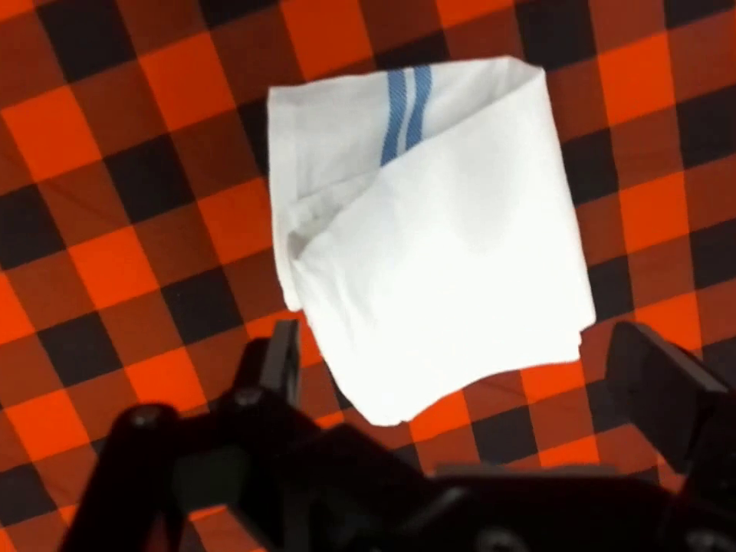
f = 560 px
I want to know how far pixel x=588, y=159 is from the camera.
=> The camera is 13.1 in from pixel x=588, y=159.
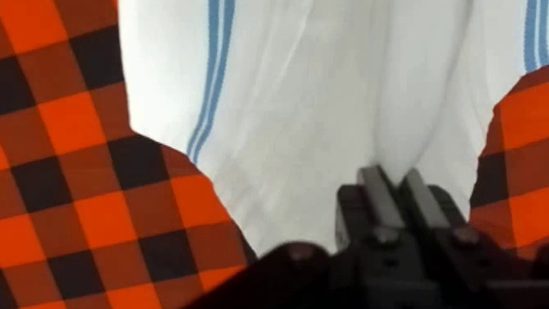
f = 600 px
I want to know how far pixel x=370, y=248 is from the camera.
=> The camera is 5.0 in from pixel x=370, y=248.
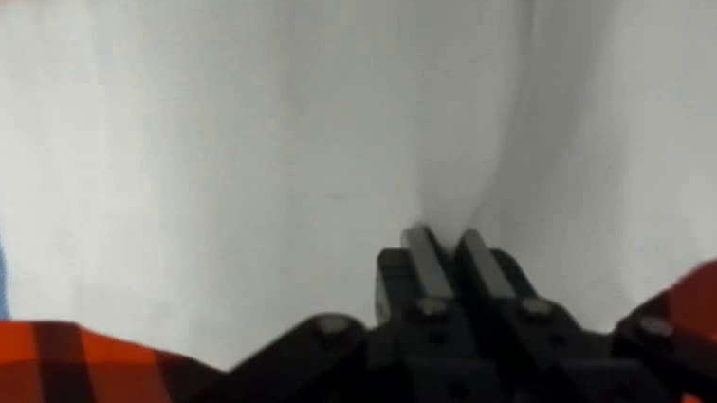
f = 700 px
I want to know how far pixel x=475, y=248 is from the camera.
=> The camera is 6.3 in from pixel x=475, y=248.
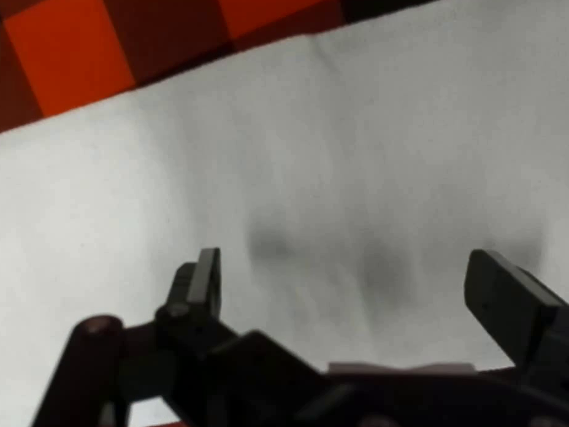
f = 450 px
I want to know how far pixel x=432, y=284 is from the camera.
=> The camera is 7.2 in from pixel x=432, y=284.
